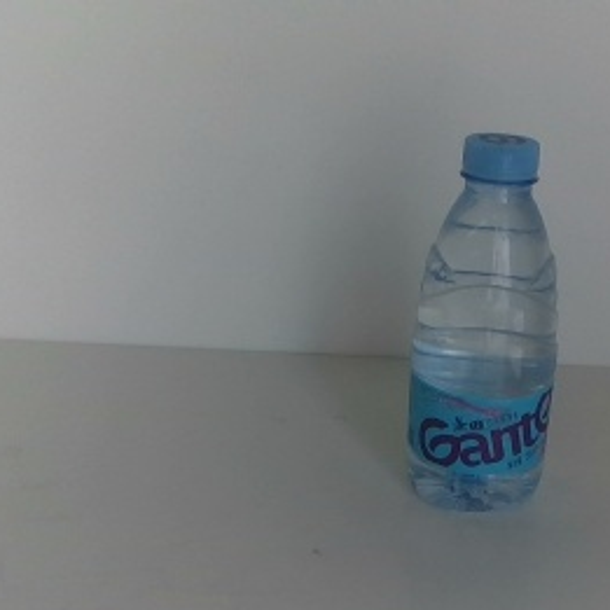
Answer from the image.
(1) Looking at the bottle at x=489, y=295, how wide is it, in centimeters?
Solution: 6.3
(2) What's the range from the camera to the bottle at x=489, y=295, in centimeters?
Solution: 46.8
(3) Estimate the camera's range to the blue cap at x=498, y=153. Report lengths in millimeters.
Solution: 458
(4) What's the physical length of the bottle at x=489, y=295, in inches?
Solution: 6.7
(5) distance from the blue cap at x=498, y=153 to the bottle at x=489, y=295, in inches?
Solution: 2.4
